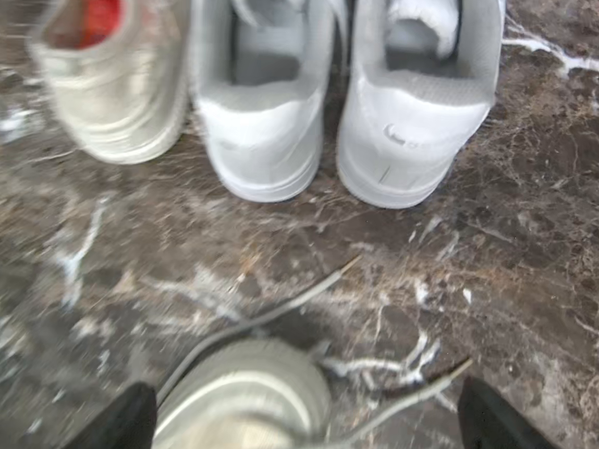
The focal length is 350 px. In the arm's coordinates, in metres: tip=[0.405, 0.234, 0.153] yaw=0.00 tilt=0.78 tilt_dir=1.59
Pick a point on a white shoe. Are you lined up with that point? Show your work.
White shoe: pixel (114, 83)
Where the gripper would land if it went straight down: (308, 355)
Gap right in the picture ≈ -0.114 m
Gap up in the picture ≈ 0.142 m
Picture right, in the arm's axes = (cos(yaw), sin(yaw)) = (cos(0.00), sin(0.00)) = (1.000, 0.000)
Picture up, in the arm's axes = (-sin(yaw), cos(yaw)) = (0.000, 1.000)
Move = gap right × picture right + gap up × picture up = -0.114 × (1.000, 0.000) + 0.142 × (0.000, 1.000) = (-0.114, 0.142) m
New position = tip + move = (0.405, 0.234) + (-0.114, 0.142) = (0.291, 0.376) m
Length of the move = √((-0.114)² + 0.142²) = 0.182 m
Lined up (within 0.02 m)? 0.182 ≥ 0.02, so no
